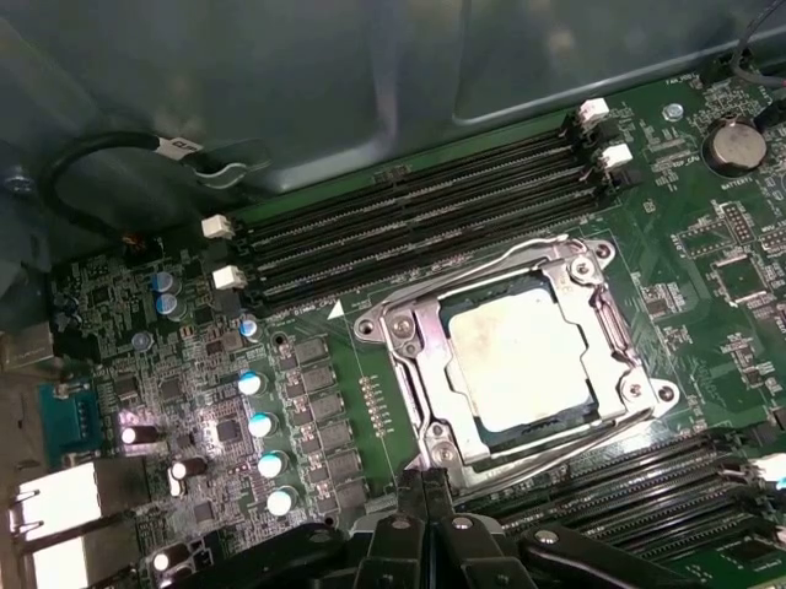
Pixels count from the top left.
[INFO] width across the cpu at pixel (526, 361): 44mm
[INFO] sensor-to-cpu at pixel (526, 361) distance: 168mm
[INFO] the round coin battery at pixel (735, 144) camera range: 188mm
